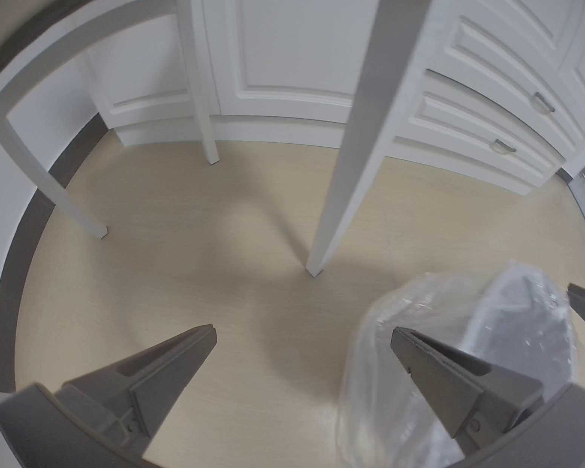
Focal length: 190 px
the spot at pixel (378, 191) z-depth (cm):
44.0
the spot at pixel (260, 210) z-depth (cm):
40.0
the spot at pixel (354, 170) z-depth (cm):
12.5
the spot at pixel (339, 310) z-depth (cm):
31.1
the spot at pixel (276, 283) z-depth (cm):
33.0
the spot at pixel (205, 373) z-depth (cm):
25.4
